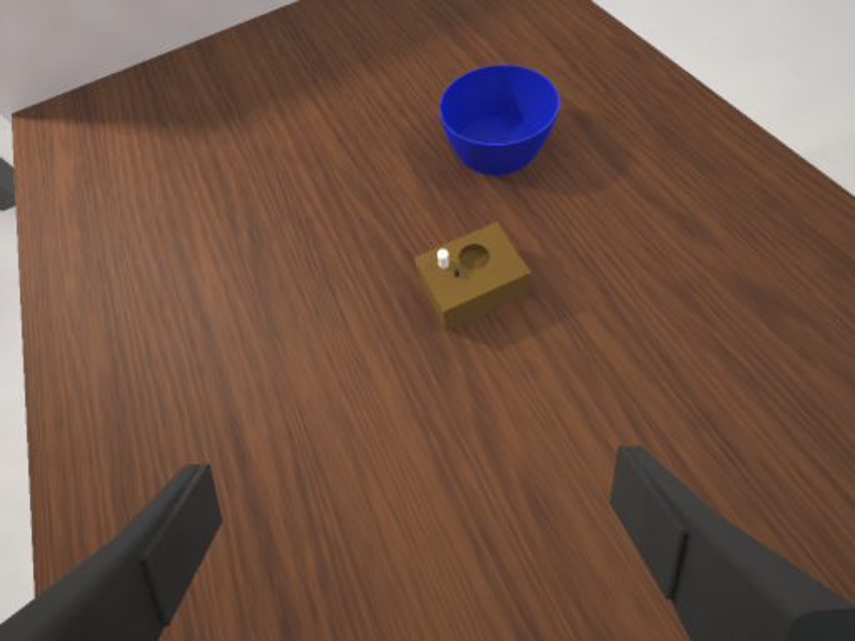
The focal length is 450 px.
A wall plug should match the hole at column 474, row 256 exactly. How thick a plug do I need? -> 3 centimeters
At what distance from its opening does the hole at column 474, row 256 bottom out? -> 1 centimeter
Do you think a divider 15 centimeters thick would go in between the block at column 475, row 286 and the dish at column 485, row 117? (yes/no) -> no
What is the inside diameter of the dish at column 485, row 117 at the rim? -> 12 centimeters
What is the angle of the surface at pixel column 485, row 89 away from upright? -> 15 degrees
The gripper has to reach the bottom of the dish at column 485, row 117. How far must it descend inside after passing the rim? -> 5 centimeters
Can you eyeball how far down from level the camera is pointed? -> 62 degrees
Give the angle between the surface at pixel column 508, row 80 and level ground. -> 78 degrees
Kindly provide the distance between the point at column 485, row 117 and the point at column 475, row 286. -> 25 centimeters
